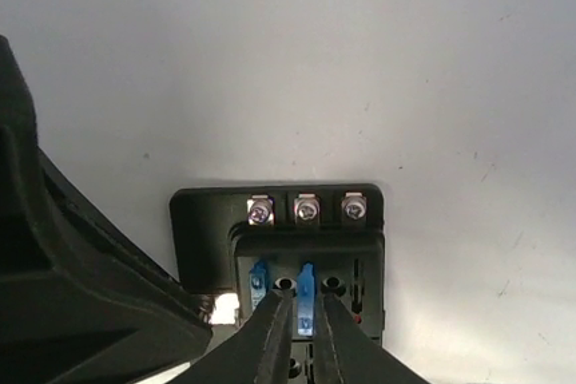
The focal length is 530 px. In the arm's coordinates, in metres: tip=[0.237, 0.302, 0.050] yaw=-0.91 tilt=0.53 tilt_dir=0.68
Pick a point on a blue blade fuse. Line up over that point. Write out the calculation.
Blue blade fuse: pixel (305, 282)
Where the gripper would land: (294, 275)
Error right in the picture ≈ 0.004 m
Error up in the picture ≈ -0.002 m
Picture right, in the arm's axes = (cos(yaw), sin(yaw)) = (cos(-0.91), sin(-0.91)) = (0.614, -0.790)
Picture up, in the arm's axes = (-sin(yaw), cos(yaw)) = (0.790, 0.614)
Move = error right × picture right + error up × picture up = 0.004 × (0.614, -0.790) + (-0.002) × (0.790, 0.614) = (0.001, -0.004) m
Goal = tip + move = (0.237, 0.302) + (0.001, -0.004) = (0.238, 0.298) m
Distance to move = √(0.001² + (-0.004)²) = 0.004 m
Lined up before the move (within 0.02 m)? 0.004 < 0.02, so yes
